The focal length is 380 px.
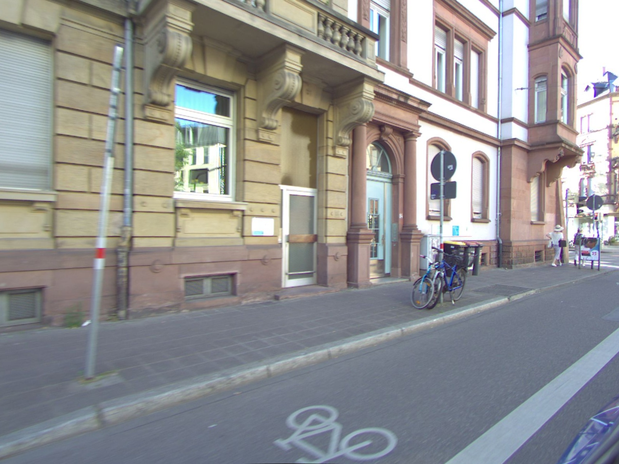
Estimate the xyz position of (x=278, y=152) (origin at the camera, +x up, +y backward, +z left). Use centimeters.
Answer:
(152, -764, 63)

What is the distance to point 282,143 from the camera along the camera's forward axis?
812cm

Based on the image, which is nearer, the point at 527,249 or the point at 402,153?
the point at 402,153

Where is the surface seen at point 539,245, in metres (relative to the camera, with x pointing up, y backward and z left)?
(-0.56, -16.78, -9.78)

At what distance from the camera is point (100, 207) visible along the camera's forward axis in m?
5.58

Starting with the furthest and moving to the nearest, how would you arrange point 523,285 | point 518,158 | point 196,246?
point 518,158 > point 523,285 > point 196,246

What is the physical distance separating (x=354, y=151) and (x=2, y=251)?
279 inches

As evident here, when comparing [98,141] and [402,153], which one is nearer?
[98,141]

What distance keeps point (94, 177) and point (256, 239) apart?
9.72 ft

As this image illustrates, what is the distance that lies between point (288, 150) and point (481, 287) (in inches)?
225

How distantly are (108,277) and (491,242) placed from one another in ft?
43.9

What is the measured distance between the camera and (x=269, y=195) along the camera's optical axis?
24.7ft

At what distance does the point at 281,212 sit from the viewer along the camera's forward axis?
8.12m

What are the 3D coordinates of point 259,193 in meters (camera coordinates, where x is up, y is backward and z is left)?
(0.72, -7.37, 0.98)

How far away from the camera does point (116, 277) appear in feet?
18.8

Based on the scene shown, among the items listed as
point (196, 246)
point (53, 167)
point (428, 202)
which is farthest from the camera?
point (428, 202)

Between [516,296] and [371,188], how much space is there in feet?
13.7

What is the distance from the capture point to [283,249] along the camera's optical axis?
25.4 feet

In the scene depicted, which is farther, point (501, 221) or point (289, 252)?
point (501, 221)

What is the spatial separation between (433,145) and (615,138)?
143 feet

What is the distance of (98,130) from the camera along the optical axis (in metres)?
5.55

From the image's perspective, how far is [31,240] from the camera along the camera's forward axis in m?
5.01

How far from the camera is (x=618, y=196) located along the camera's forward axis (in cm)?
4351
